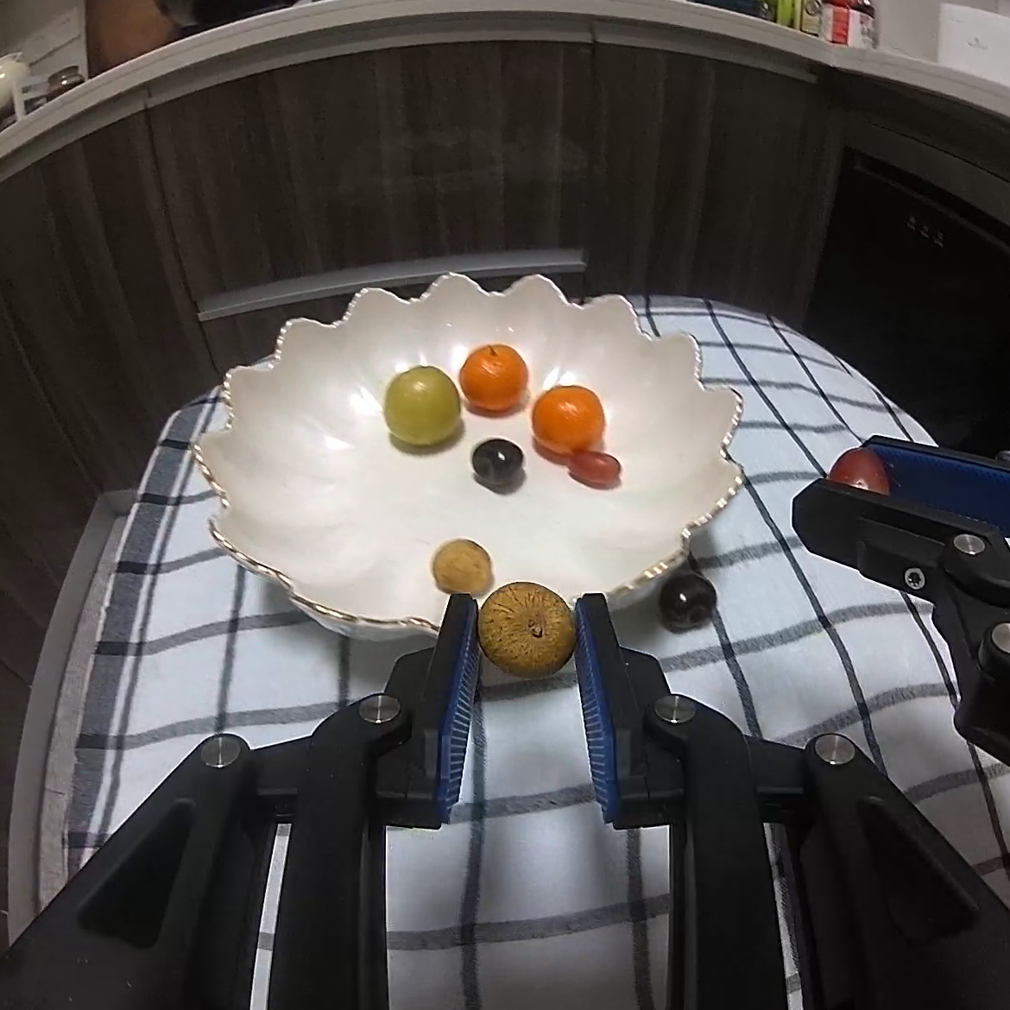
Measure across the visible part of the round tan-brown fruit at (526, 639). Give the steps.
Actual span ≈ 2.2 cm
Opposite edges: (526, 582), (526, 678)
Span in pixels = 678 − 582 = 96 px
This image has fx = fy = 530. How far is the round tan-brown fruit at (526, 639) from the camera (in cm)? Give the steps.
Distance from the camera = focal length × actual span / span in pixels = 530 × 2.2 / 96 = 12.1 cm
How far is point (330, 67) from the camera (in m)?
0.476
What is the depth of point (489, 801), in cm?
18.4
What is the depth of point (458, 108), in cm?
55.0
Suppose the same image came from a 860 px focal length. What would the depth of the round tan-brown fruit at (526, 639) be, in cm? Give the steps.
Distance from the camera = focal length × actual span / span in pixels = 860 × 2.2 / 96 = 19.7 cm
